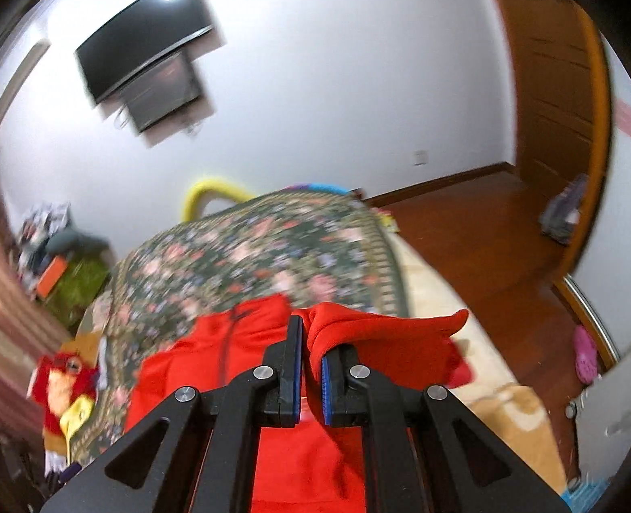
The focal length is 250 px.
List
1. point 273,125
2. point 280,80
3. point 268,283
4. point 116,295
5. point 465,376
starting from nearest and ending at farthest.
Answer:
point 465,376 → point 268,283 → point 116,295 → point 280,80 → point 273,125

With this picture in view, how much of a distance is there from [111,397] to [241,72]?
135.5 cm

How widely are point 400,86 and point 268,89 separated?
0.709 m

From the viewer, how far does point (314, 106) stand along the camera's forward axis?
110.0 cm

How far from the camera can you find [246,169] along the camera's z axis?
1250 mm

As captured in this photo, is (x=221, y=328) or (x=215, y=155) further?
(x=215, y=155)

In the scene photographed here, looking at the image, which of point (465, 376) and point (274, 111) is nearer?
point (465, 376)

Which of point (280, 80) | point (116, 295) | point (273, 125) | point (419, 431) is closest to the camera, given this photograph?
point (419, 431)

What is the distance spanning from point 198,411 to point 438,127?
5.493ft

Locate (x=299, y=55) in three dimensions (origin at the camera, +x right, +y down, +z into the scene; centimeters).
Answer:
(-6.5, -97.2, 91.0)

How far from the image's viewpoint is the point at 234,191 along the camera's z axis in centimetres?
128.6

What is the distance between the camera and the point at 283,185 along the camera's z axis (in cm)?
135.4

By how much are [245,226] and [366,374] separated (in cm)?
57.8

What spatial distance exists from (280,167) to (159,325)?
1.037 metres

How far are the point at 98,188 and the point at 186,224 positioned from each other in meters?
1.058

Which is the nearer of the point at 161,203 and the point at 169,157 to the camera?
the point at 169,157

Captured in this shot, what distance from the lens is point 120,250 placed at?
4.407 feet

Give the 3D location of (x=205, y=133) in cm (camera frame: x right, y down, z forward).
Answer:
(-55.5, -63.3, 106.7)

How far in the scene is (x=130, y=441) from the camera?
0.127ft

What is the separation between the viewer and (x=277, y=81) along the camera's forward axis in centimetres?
97.9

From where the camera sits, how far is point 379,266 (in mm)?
471

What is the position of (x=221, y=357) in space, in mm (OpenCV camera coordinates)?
(-145, 156, 344)

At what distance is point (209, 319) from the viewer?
44.3 centimetres
